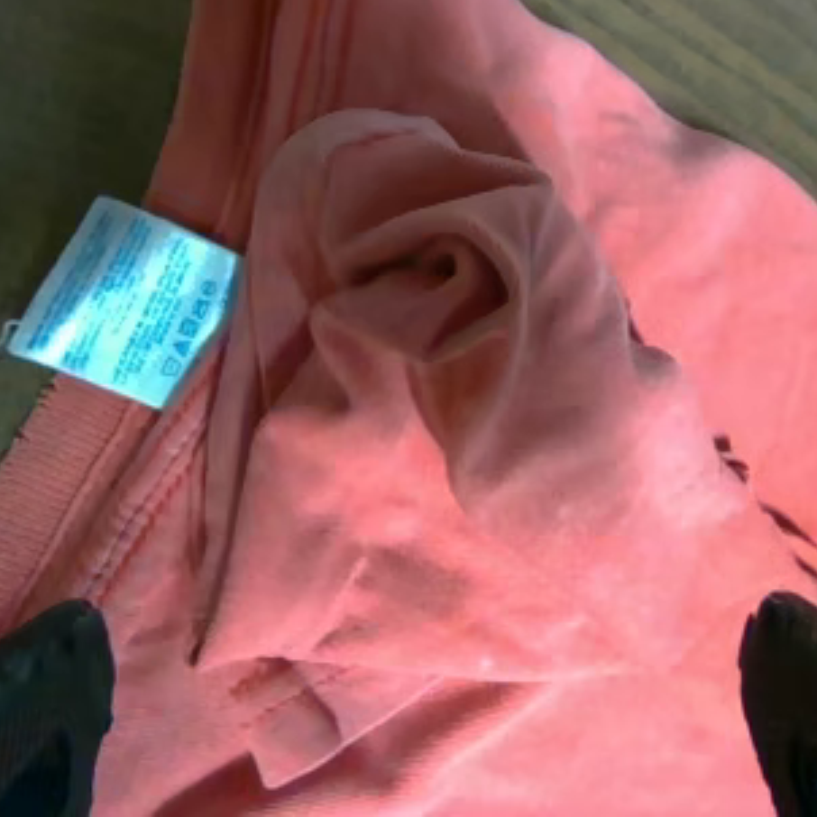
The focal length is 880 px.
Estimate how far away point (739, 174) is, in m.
0.22
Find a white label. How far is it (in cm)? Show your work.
Position in the image: (131, 304)
Opposite edges: (92, 381), (171, 223)
Size in pixels = √((171 − 92)² + (381 − 223)²) = 177 px
True size ≈ 3.1 cm
Distance from the camera = focal length × true size ÷ size in pixels = 880 × 3.1 ÷ 177 = 15.4 cm
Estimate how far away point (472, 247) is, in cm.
15.0
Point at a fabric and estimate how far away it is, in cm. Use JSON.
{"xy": [580, 407], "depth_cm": 14.6}
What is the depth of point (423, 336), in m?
0.15
